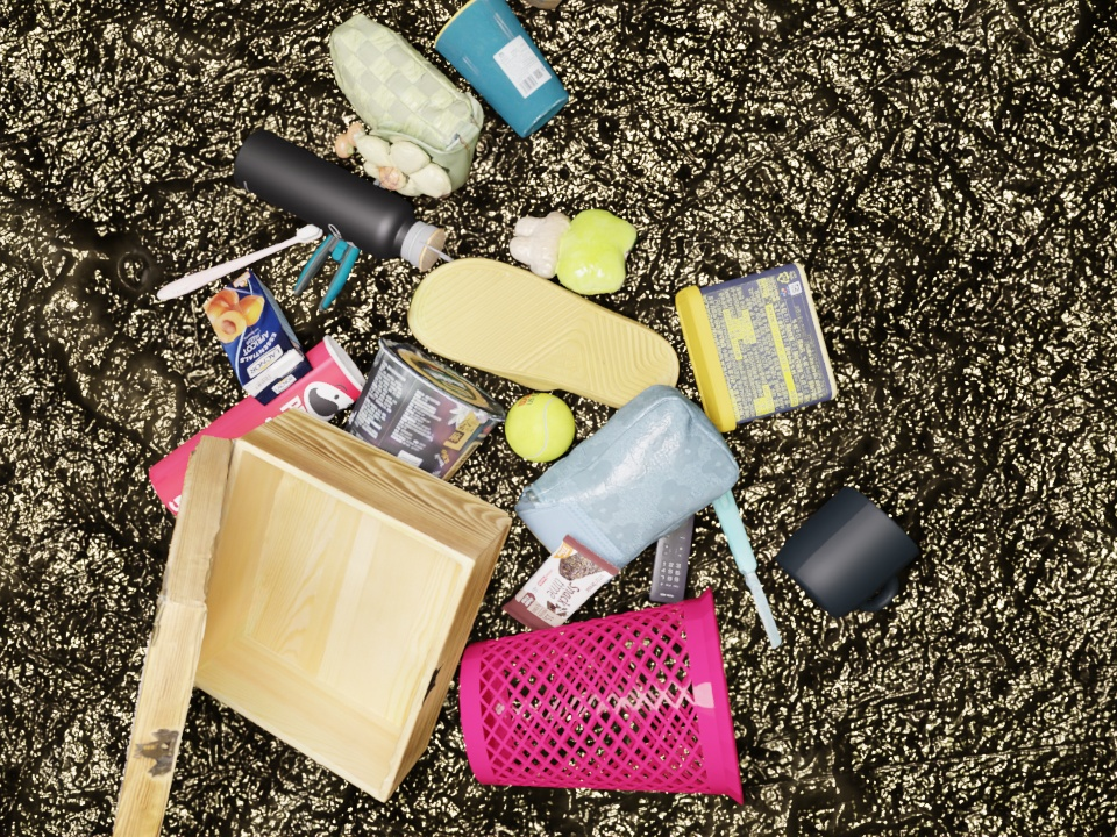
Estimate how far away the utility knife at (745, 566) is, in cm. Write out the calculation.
Opposite edges: (721, 496), (780, 644)
Actual size parallel to the image plane: about 15.1 cm
Size in pixels = sqrt((780 - 721)^2 + (644 - 496)^2) = 159 px
Focal length: about 1070 px
Distance from the camera = focal length * actual size / size in pixels = 1070 * 15.1 / 159 = 101.6 cm
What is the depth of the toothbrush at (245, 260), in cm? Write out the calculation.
Opposite edges: (156, 297), (319, 228)
Actual size parallel to the image plane: about 17.7 cm
Size in pixels = sqrt((319 - 156)^2 + (297 - 228)^2) = 177 px
Distance from the camera = focal length * actual size / size in pixels = 1070 * 17.7 / 177 = 107.0 cm
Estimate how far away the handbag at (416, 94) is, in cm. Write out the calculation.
Opposite edges: (329, 46), (471, 167)
Actual size parallel to the image plane: about 17.4 cm
Size in pixels = sqrt((471 - 329)^2 + (167 - 46)^2) = 187 px
Distance from the camera = focal length * actual size / size in pixels = 1070 * 17.4 / 187 = 99.6 cm
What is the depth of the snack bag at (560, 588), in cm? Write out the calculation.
Opposite edges: (593, 552), (527, 626)
Actual size parallel to the image plane: about 9.1 cm
Size in pixels = sqrt((593 - 527)^2 + (626 - 552)^2) = 99 px
Distance from the camera = focal length * actual size / size in pixels = 1070 * 9.1 / 99 = 98.4 cm
